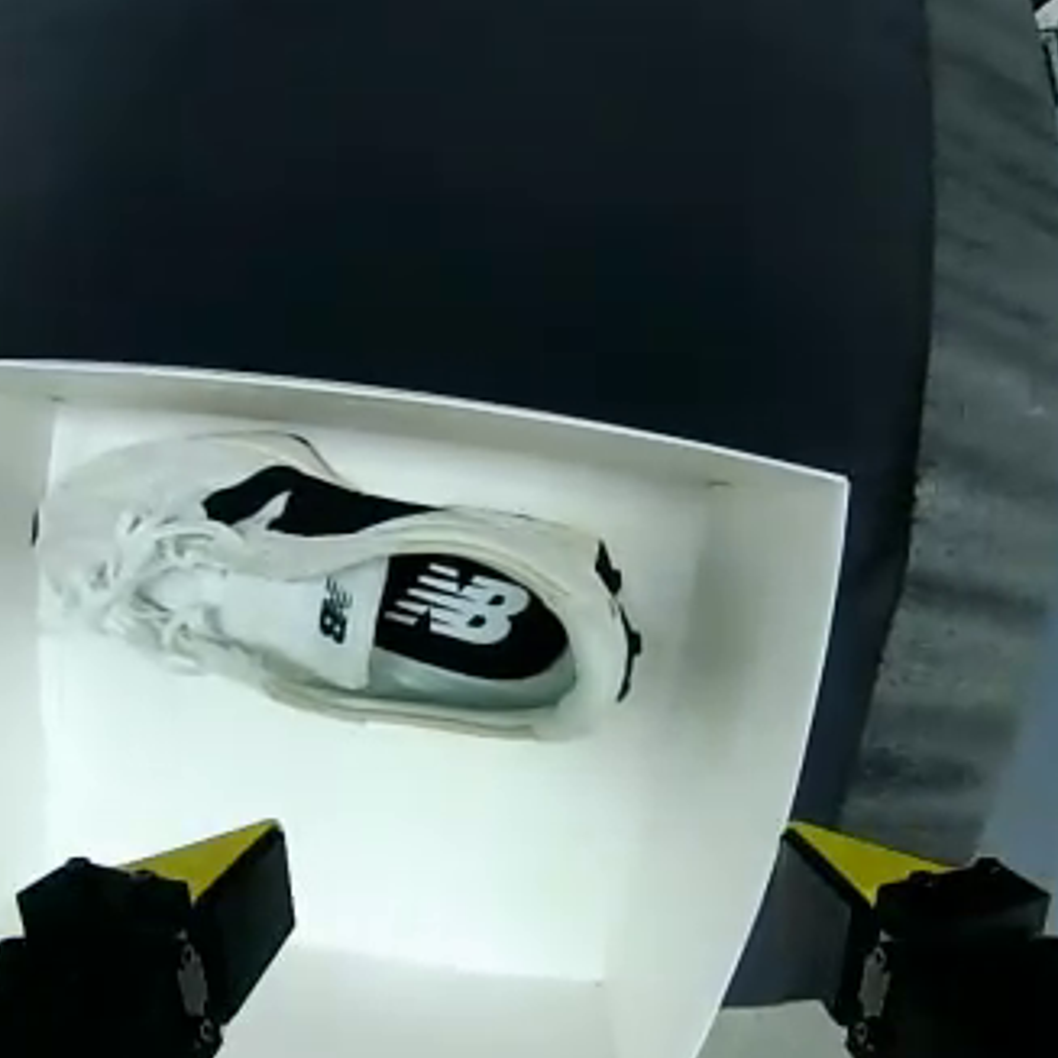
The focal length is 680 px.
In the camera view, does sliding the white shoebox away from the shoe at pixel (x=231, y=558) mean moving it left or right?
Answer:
right
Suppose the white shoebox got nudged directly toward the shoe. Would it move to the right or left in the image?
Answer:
left
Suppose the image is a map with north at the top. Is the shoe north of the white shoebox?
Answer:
yes
